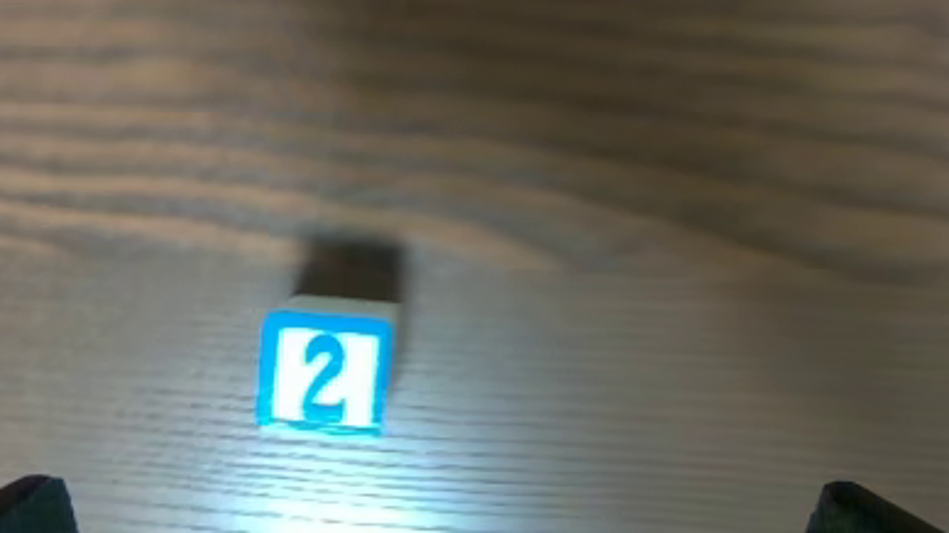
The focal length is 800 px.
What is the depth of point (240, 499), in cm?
22.2
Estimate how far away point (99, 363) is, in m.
0.221
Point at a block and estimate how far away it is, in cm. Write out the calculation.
Location: (324, 370)
Edge pixels: (259, 359), (389, 370)
Apparent size = √((389 − 259)² + (370 − 359)²) = 130 px
Real size ≈ 3.1 cm
Depth = focal length × real size / apparent size = 800 × 3.1 / 130 = 19.1 cm
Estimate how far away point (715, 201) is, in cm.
21.5
